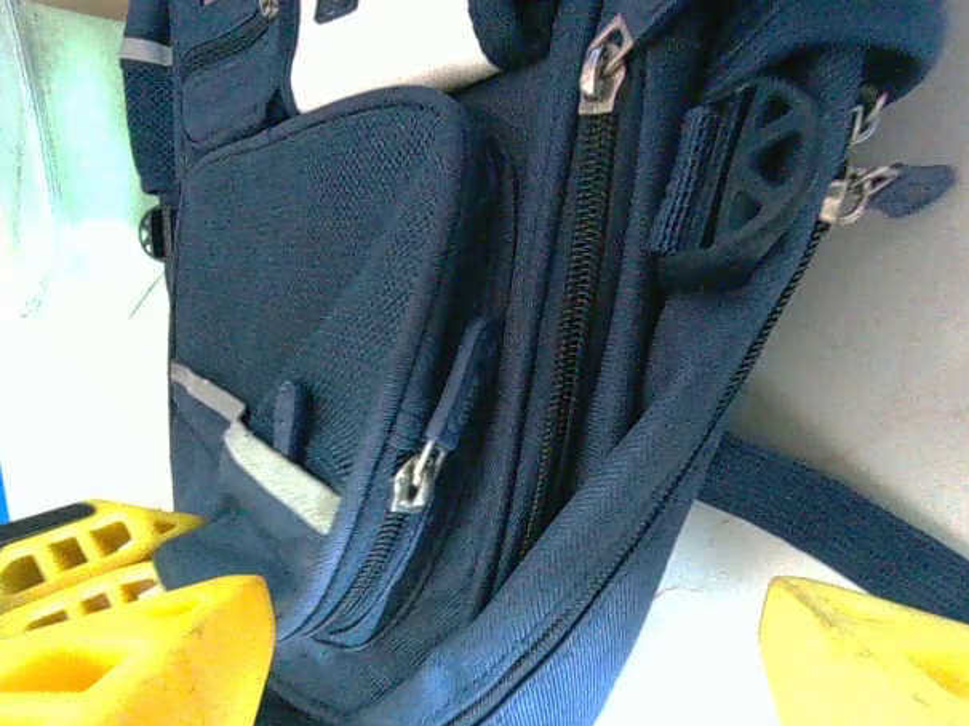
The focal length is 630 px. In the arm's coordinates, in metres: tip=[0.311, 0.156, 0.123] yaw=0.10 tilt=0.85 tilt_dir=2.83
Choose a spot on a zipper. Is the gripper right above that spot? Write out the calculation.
Zipper: pixel (570, 355)
Where the gripper would land: (666, 536)
Gap right in the picture ≈ -0.021 m
Gap up in the picture ≈ 0.033 m
Picture right, in the arm's axes = (cos(yaw), sin(yaw)) = (cos(0.10), sin(0.10)) = (0.995, 0.100)
Picture up, in the arm's axes = (-sin(yaw), cos(yaw)) = (-0.100, 0.995)
Move = gap right × picture right + gap up × picture up = -0.021 × (0.995, 0.100) + 0.033 × (-0.100, 0.995) = (-0.024, 0.031) m
New position = tip + move = (0.311, 0.156) + (-0.024, 0.031) = (0.287, 0.187) m
Distance to move = √((-0.024)² + 0.031²) = 0.039 m
Lined up (within 0.02 m)? 0.039 ≥ 0.02, so no
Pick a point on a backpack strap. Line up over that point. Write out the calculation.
Backpack strap: pixel (765, 488)
Where the gripper would land: (666, 536)
Gap right in the picture ≈ -0.009 m, after correcting for the viewing angle (in raw pixels, the point is right of the landing spot)
Gap up in the picture ≈ -0.007 m, after correcting for the viewing angle (in raw pixels, the point is above the landing spot)
Picture right, in the arm's axes = (cos(yaw), sin(yaw)) = (cos(0.10), sin(0.10)) = (0.995, 0.100)
Picture up, in the arm's axes = (-sin(yaw), cos(yaw)) = (-0.100, 0.995)
Move = gap right × picture right + gap up × picture up = -0.009 × (0.995, 0.100) + (-0.007) × (-0.100, 0.995) = (-0.008, -0.008) m
New position = tip + move = (0.311, 0.156) + (-0.008, -0.008) = (0.303, 0.148) m
Distance to move = √((-0.008)² + (-0.008)²) = 0.011 m
Already lined up (within 0.02 m)? 0.011 < 0.02, so yes
